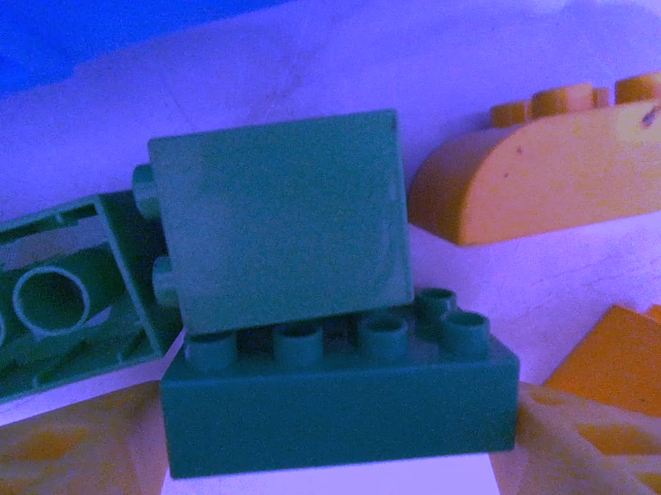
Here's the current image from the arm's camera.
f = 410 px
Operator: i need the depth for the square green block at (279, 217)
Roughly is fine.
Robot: 6 cm
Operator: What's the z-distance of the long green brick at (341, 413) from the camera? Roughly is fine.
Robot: 7 cm
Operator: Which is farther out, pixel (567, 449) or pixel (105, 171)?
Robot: pixel (105, 171)
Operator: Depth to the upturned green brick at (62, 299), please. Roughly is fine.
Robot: 8 cm
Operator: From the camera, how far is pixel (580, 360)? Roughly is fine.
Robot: 10 cm
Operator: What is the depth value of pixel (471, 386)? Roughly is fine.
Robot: 7 cm
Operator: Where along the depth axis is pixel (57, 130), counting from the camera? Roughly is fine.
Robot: 9 cm
